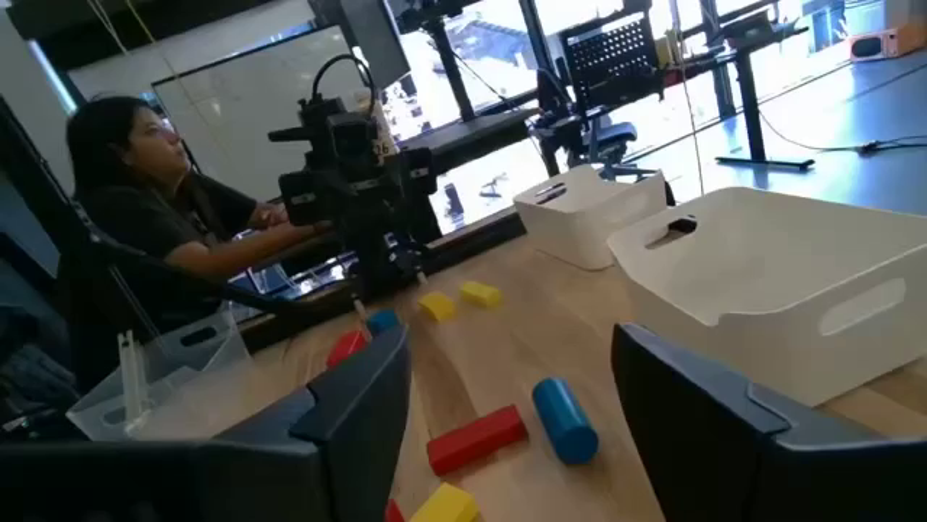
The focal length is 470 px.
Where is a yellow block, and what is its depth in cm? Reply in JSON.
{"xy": [478, 292], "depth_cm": 60.5}
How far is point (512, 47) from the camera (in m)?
3.472
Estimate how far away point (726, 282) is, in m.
0.442
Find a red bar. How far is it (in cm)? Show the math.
Pixel: (497, 429)
Edges: (430, 460), (520, 420)
Span in the image = sqrt((520 - 430)^2 + (460 - 420)^2) = 98 px
True span ≈ 7.3 cm
Distance from the camera = focal length * true span / span in the image = 470 * 7.3 / 98 = 35.0 cm
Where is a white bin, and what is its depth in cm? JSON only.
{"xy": [571, 219], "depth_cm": 54.7}
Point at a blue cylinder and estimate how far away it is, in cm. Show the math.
Pixel: (571, 434)
Edges: (544, 380), (585, 461)
Span in the image = sqrt((585 - 544)^2 + (461 - 380)^2) = 91 px
True span ≈ 6.5 cm
Distance from the camera = focal length * true span / span in the image = 470 * 6.5 / 91 = 33.6 cm
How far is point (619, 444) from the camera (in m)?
0.321
